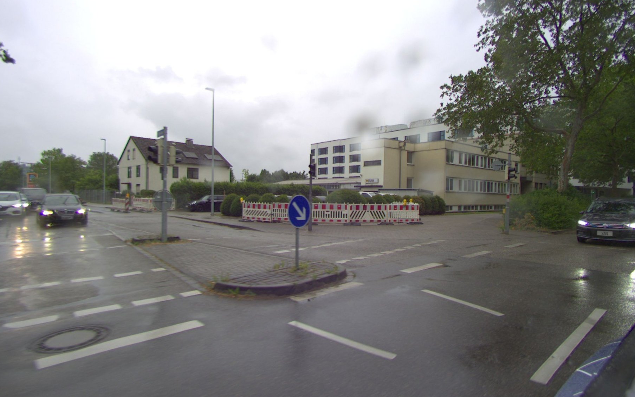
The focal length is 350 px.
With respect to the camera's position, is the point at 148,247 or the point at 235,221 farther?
the point at 235,221

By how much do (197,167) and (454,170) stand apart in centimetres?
3862

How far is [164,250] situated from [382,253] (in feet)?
18.8

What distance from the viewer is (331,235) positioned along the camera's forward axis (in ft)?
45.4

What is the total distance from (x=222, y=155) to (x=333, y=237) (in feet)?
174

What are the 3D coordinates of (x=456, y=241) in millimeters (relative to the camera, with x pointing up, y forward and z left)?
(-1442, 12285, -4836)

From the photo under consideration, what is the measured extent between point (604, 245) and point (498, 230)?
4.33m

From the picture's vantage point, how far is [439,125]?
8011cm

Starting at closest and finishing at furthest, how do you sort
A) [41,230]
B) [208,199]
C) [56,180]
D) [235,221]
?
1. [41,230]
2. [235,221]
3. [208,199]
4. [56,180]

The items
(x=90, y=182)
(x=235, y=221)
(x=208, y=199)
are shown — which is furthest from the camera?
(x=90, y=182)

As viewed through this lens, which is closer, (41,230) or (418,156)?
(41,230)

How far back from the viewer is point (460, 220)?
20957 millimetres

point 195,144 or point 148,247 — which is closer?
point 148,247

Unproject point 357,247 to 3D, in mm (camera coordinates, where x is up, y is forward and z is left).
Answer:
(-1406, 10410, -1187)

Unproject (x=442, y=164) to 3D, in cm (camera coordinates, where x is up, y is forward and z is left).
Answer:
(336, 3603, -1278)

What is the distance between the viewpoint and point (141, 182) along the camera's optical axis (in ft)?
167

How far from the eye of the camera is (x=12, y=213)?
1831 cm

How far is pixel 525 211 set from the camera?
1861cm

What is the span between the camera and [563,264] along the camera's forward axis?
26.5 feet

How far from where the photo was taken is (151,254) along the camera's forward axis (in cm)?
849

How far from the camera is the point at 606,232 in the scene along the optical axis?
39.9 feet

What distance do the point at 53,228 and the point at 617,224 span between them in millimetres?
21031

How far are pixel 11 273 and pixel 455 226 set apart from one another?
16.8 metres
